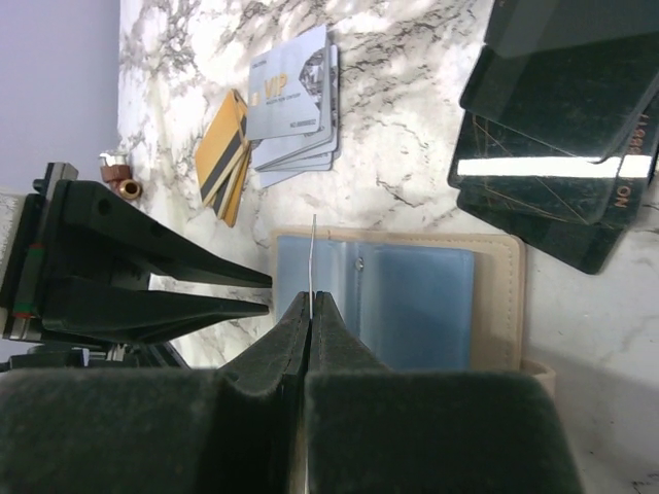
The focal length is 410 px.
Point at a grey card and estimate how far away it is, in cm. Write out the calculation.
Pixel: (286, 76)
Edges: (284, 135), (289, 41)
Apparent span = √((289 - 284)² + (135 - 41)²) = 94 px
Actual span ≈ 5.3 cm
Depth = focal length · actual span / apparent span = 410 · 5.3 / 94 = 23.1 cm
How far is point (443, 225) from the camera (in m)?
0.158
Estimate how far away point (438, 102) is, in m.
0.159
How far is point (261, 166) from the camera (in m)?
0.262
